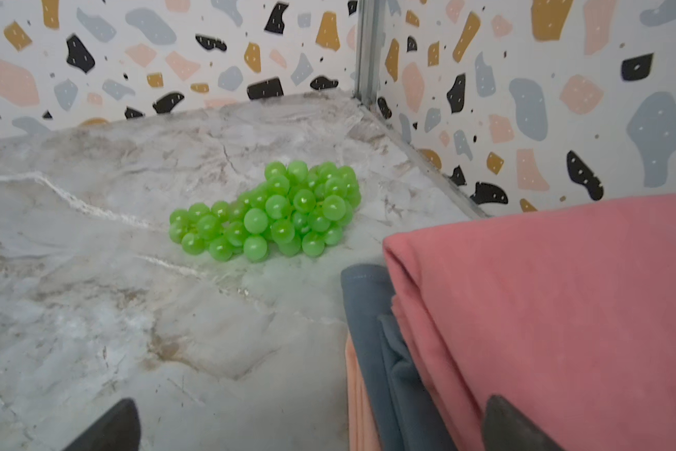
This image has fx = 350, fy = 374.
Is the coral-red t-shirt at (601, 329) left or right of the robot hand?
right
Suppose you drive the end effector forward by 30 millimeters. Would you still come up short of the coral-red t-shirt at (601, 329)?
yes
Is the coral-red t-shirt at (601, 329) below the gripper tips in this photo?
no
